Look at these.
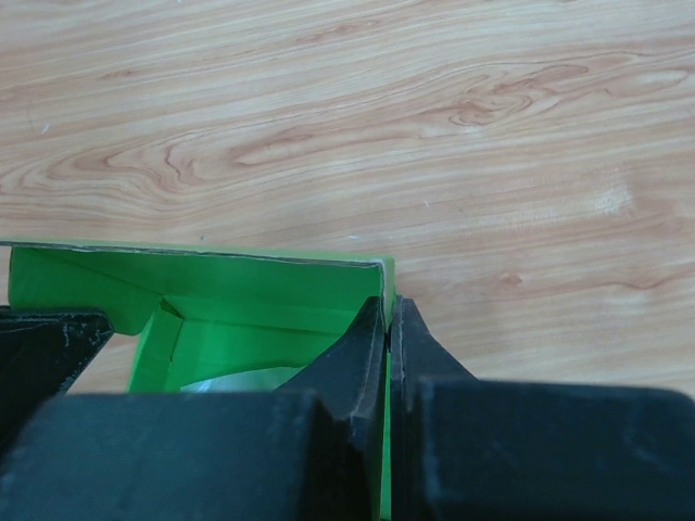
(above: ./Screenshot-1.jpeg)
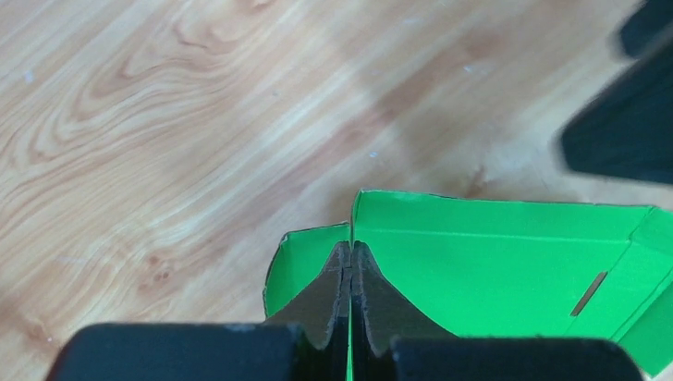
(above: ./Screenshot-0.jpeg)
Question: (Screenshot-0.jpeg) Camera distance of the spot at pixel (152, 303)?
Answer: Close to 9.6 in.

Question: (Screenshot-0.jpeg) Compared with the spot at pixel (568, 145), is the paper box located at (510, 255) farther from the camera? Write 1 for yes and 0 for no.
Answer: 1

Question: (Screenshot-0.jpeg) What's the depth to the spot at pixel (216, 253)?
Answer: Depth: 9.4 in.

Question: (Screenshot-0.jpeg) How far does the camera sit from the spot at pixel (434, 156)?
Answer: The depth is 8.7 in.

